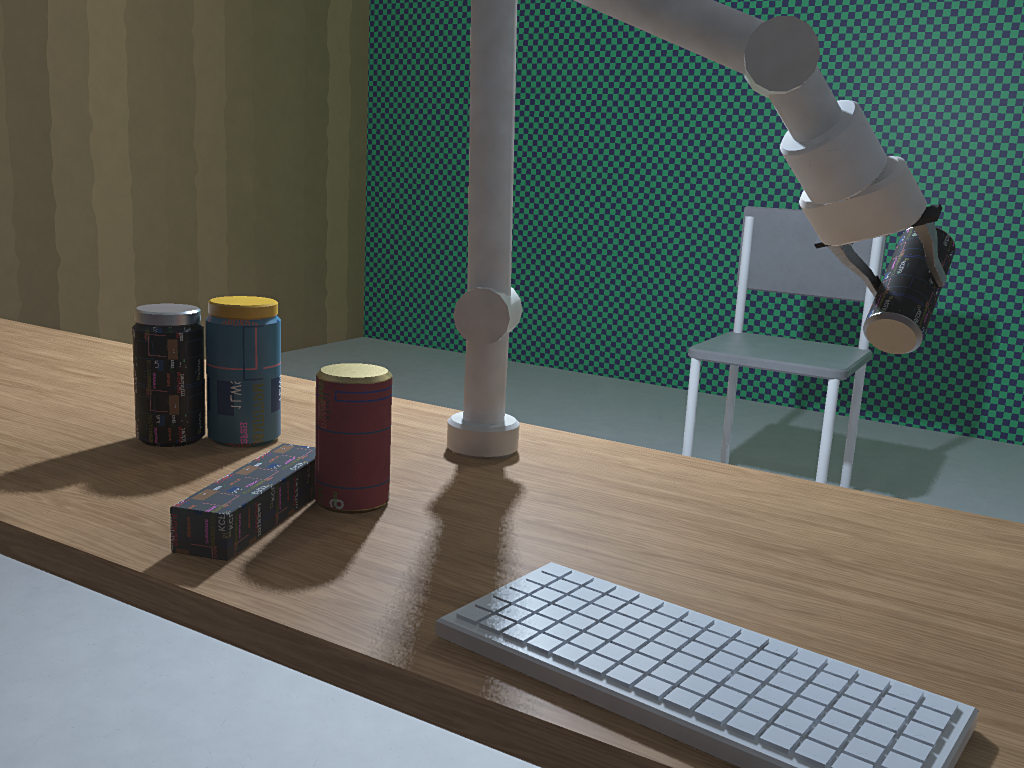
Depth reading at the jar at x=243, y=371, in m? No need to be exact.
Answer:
It's about 0.99 meters away.
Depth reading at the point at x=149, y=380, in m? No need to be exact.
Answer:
It's about 0.98 meters away.
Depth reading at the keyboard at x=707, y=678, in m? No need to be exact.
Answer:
It's about 0.56 meters away.
